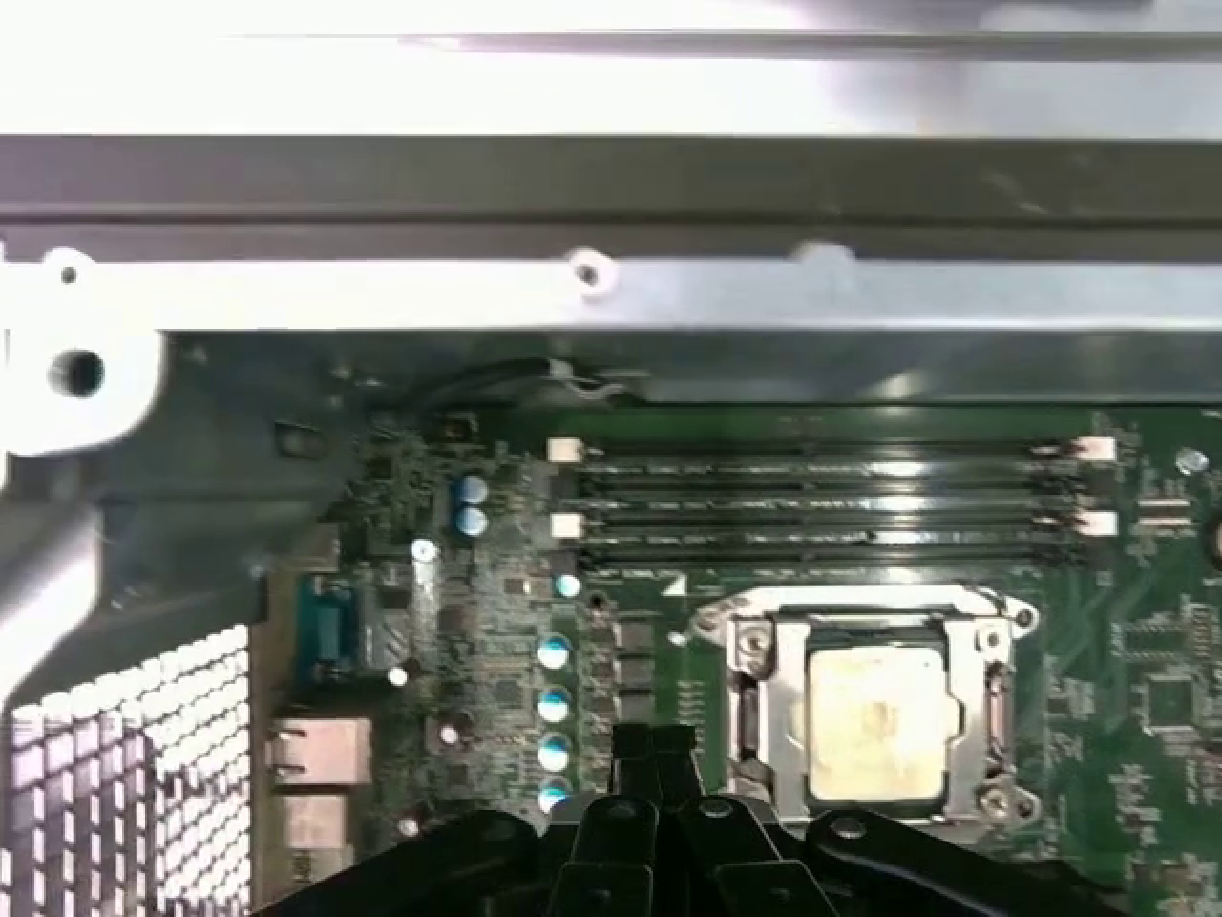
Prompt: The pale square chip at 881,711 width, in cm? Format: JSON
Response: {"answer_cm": 4.3}

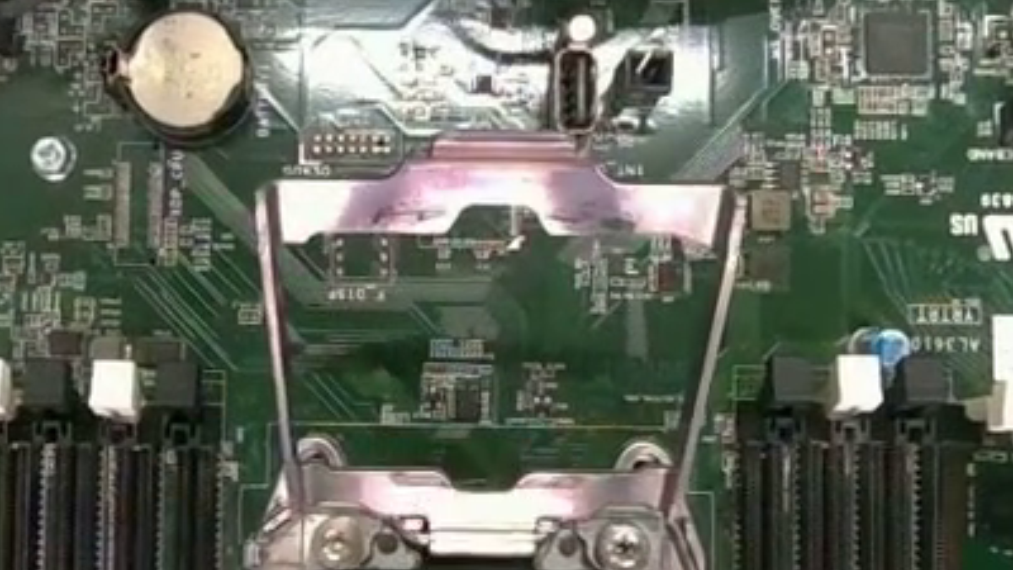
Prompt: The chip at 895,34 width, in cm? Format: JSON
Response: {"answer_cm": 1.2}

